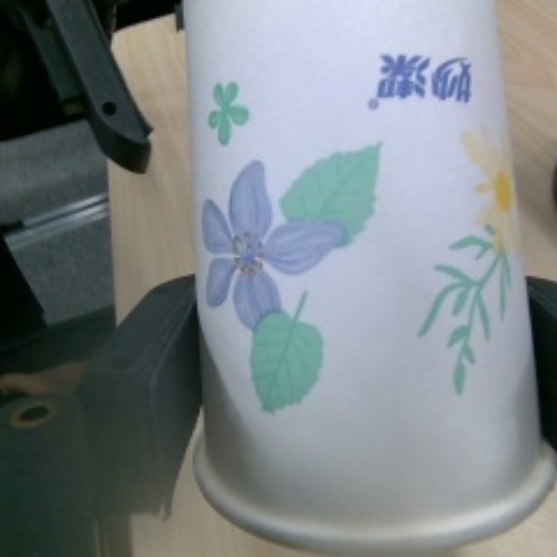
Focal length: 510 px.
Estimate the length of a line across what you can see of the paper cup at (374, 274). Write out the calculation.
True span ≈ 4.3 cm
Edges: (198, 279), (523, 271)
Span in pixels = √((523 − 198)² + (279 − 271)²) = 325 px
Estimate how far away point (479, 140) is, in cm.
6.1
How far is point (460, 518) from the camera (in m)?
0.060
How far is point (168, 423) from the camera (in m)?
0.063
